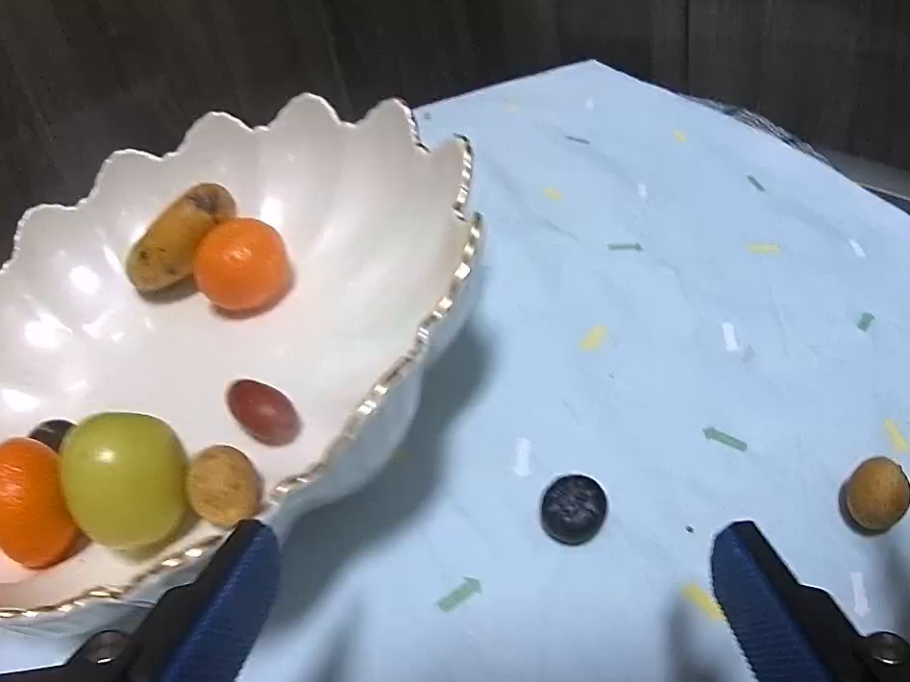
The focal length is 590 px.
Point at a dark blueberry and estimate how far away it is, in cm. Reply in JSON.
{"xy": [573, 509], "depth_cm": 17.2}
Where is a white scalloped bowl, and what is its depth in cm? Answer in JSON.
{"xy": [347, 173], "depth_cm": 27.6}
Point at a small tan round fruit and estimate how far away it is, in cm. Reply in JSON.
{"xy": [877, 496], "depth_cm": 14.9}
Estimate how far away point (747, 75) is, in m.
0.395
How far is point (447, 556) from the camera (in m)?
0.177
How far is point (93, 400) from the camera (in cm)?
23.6
